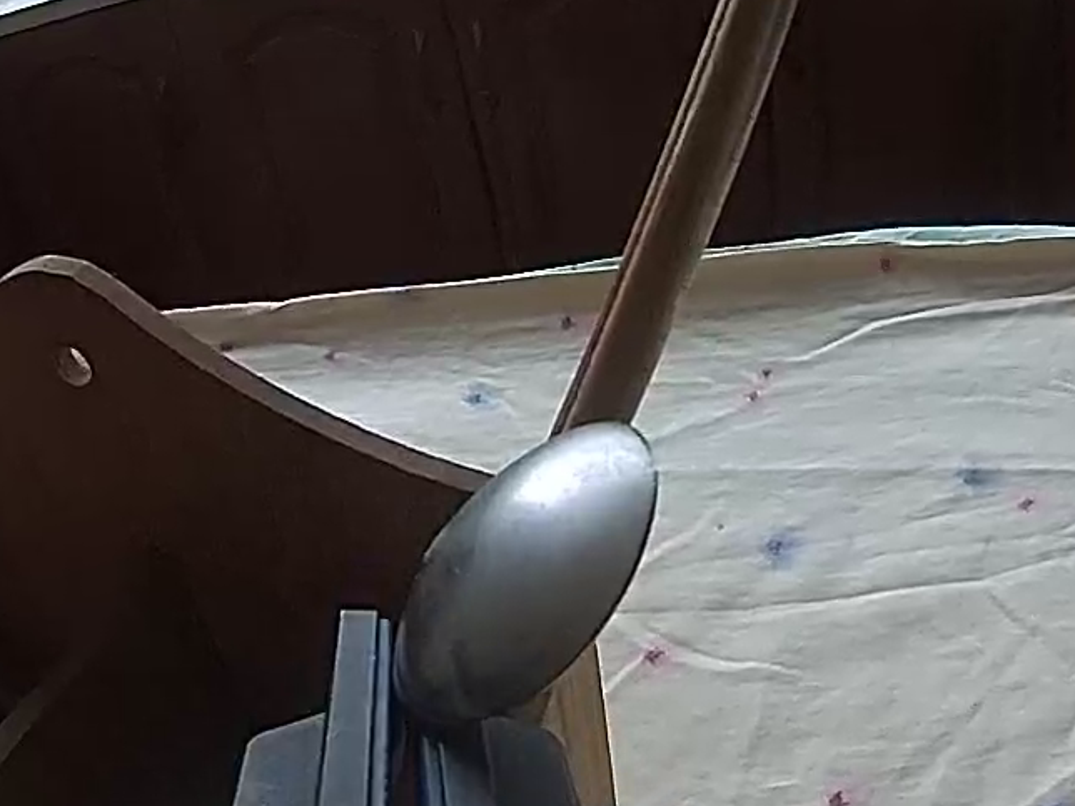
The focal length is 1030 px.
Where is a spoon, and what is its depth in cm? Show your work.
Position in the image: (534, 559)
Edges: (406, 705), (645, 444)
Size in the image = sqrt((645 - 406)^2 + (705 - 444)^2) = 354 px
True size ≈ 3.6 cm
Depth = focal length * true size / size in the image = 1030 * 3.6 / 354 = 10.5 cm
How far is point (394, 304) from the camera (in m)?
0.458
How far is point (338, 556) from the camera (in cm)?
15.2
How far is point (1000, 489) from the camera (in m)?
0.293
